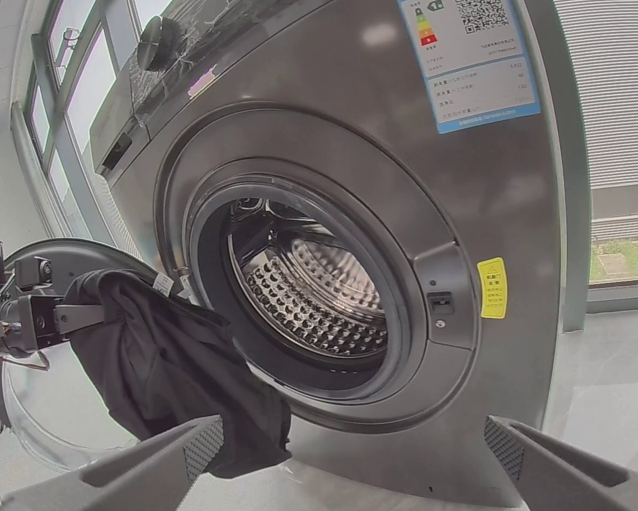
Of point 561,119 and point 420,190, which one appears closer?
point 420,190

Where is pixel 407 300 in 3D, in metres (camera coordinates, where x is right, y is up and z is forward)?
(0.081, -0.040, 0.247)

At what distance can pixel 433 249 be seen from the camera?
0.211 m

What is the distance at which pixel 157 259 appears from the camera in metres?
0.444

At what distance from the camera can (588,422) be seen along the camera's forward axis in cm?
37.0

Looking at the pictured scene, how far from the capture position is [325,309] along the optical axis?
1.854 feet

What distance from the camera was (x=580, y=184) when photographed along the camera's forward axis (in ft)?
1.552

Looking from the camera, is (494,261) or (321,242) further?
(321,242)

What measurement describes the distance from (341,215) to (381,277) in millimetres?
65

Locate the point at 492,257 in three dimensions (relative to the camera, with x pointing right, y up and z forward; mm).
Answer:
(126, 0, 184)

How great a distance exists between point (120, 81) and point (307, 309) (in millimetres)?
492

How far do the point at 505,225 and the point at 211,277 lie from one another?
1.276ft

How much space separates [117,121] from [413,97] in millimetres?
379

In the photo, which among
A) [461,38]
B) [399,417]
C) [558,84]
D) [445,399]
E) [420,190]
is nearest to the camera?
[461,38]

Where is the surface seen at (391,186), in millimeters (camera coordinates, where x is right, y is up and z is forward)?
(53, 52, 206)

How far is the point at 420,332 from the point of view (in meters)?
0.253

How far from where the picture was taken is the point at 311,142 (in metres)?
0.222

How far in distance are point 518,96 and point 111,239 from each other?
8.812ft

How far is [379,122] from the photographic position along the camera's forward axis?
7.27 inches

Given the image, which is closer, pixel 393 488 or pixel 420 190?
pixel 420 190

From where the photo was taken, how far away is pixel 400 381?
0.294m

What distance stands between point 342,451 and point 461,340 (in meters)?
0.361

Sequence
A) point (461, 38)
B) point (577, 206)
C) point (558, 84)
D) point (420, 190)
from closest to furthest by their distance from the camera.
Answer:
1. point (461, 38)
2. point (420, 190)
3. point (558, 84)
4. point (577, 206)
